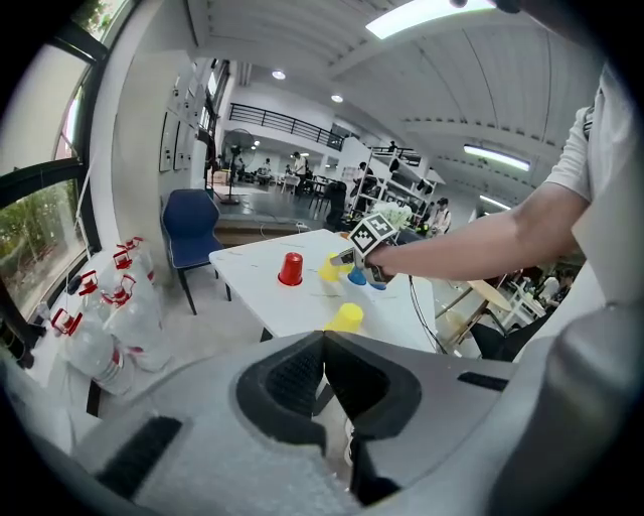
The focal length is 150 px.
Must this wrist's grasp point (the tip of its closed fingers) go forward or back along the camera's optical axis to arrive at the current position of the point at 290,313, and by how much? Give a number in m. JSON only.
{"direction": "forward", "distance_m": 0.225}

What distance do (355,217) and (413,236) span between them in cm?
116.5

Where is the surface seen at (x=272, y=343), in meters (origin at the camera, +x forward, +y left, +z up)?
(0.080, 0.029, -0.051)

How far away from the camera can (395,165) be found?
2344mm

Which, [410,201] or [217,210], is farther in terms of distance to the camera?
[410,201]

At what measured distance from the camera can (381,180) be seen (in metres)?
2.623

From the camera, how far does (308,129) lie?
4.774 metres

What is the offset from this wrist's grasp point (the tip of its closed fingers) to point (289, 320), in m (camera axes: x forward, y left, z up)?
(0.207, 0.080, -0.089)

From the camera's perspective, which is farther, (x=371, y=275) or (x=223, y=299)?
(x=223, y=299)

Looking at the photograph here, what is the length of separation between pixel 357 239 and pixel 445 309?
169.0 cm

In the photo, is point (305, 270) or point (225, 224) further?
point (225, 224)

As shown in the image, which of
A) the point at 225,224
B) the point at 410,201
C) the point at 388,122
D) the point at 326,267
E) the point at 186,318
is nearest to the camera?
the point at 326,267

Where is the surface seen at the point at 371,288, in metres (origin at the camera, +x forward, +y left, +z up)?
(0.515, -0.175, -0.114)

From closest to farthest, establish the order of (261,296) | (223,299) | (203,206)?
(261,296), (203,206), (223,299)

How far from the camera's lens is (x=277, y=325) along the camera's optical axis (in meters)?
0.299

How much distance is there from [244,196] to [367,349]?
4410 mm

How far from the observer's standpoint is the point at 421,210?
3.441 m

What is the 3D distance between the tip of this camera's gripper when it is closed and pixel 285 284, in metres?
0.330

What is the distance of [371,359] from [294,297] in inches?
13.37

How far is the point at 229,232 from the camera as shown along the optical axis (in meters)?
1.959

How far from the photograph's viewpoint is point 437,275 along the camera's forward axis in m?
0.256

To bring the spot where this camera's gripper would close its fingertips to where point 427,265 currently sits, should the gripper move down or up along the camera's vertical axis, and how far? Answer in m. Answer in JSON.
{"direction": "up", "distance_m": 0.036}

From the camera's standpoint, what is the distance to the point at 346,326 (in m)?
0.270

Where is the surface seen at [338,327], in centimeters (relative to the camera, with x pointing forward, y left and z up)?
(27.8, -3.2, -13.7)

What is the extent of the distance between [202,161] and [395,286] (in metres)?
2.601

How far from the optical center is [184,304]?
946 mm

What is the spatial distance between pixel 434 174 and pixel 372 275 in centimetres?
559.8
